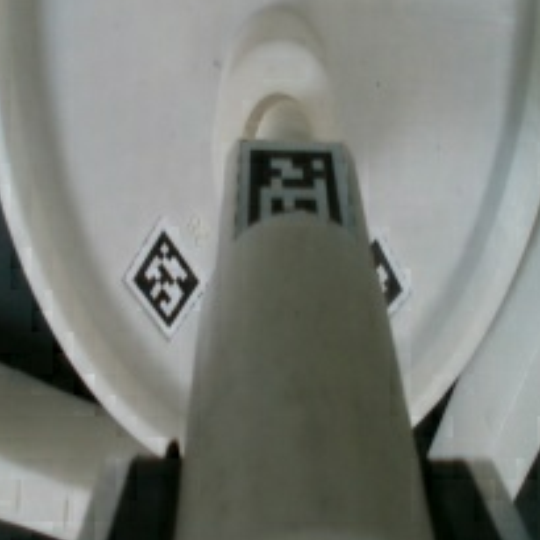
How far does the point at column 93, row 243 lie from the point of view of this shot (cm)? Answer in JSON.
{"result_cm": 17.1}
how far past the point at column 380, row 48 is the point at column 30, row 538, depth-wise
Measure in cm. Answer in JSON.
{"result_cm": 7.4}
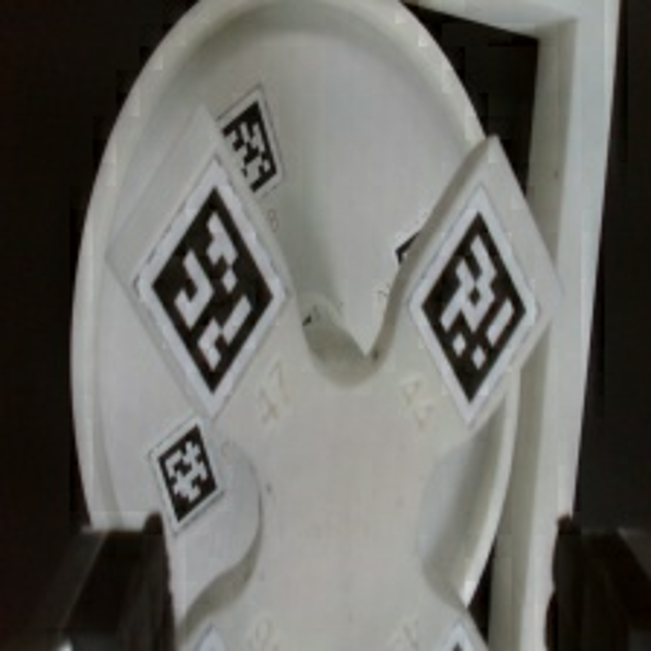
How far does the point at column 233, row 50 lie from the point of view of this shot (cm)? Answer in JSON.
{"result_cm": 20.2}
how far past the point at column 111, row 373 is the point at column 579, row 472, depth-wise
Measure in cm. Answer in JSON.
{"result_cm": 4.0}
